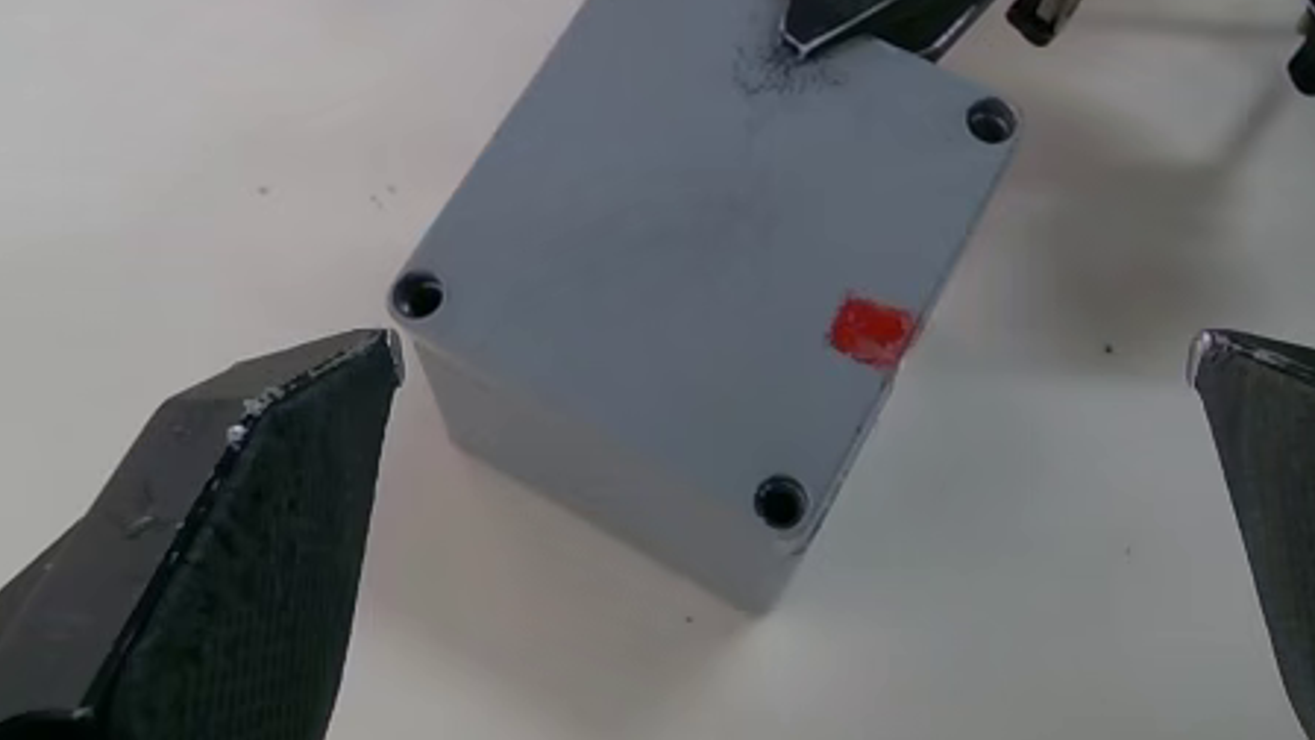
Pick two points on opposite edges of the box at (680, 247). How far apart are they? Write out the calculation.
Physical span ≈ 7.1 cm
Edges: (488, 141), (899, 369)
Span in pixels = √((899 − 488)² + (369 − 141)²) = 470 px
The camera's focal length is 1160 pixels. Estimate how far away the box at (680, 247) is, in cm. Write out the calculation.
Depth = focal length × physical span / span in pixels = 1160 × 7.1 / 470 = 17.5 cm
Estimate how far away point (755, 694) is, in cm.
19.7
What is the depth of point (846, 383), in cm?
16.3
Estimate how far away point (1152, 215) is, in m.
0.25
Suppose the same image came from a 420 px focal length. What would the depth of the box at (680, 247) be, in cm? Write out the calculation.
Depth = focal length × physical span / span in pixels = 420 × 7.1 / 470 = 6.3 cm
